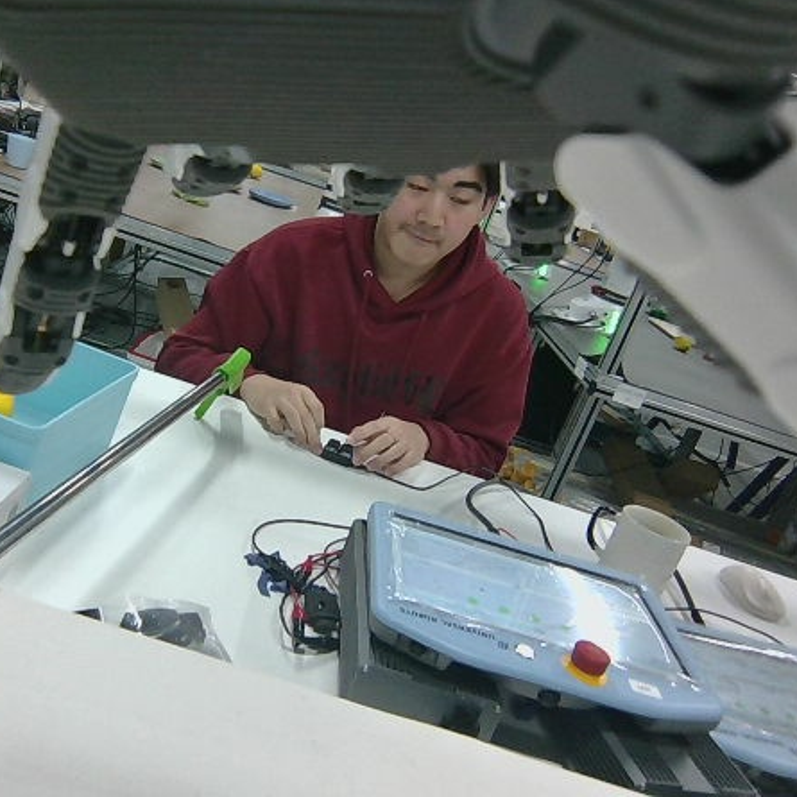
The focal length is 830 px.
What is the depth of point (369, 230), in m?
1.382
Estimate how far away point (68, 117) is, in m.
0.097
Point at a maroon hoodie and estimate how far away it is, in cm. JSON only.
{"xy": [436, 359], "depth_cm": 135.2}
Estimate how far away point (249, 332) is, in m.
1.394
